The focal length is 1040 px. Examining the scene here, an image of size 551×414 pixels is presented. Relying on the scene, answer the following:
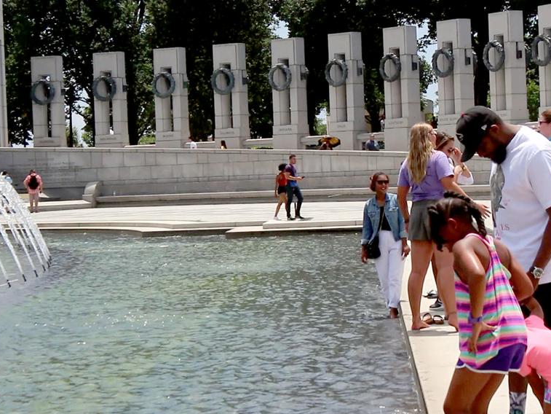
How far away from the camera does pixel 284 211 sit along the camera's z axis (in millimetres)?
26423

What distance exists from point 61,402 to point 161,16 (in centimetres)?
4779

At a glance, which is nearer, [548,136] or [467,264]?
[467,264]

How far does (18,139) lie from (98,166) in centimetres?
2281

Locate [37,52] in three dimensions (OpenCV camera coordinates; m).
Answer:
(-12.38, -8.05, 54.21)

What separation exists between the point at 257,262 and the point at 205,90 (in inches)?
1458

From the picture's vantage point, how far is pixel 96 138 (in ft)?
124

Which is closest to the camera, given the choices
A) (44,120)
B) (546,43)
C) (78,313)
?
(78,313)

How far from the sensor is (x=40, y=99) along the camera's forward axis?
3775 cm

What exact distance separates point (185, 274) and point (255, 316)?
4.00m

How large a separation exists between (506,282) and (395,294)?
4.54 m

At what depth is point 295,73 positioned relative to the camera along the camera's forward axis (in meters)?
35.4

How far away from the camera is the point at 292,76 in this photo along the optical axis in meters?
35.4

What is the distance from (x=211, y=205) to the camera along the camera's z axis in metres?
31.6

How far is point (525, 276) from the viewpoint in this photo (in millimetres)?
4700

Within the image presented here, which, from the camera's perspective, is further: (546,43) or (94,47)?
(94,47)

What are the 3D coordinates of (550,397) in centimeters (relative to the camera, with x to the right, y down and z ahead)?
(125, 87, 469)

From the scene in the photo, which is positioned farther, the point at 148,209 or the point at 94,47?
the point at 94,47

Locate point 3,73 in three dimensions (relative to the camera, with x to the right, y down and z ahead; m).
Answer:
(-10.49, -5.15, 40.19)

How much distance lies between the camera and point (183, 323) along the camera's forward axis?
9.70m

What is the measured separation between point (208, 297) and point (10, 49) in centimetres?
4671

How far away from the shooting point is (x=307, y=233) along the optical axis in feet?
63.2

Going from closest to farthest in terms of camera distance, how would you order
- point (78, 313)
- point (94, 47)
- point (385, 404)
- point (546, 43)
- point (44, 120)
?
1. point (385, 404)
2. point (78, 313)
3. point (546, 43)
4. point (44, 120)
5. point (94, 47)
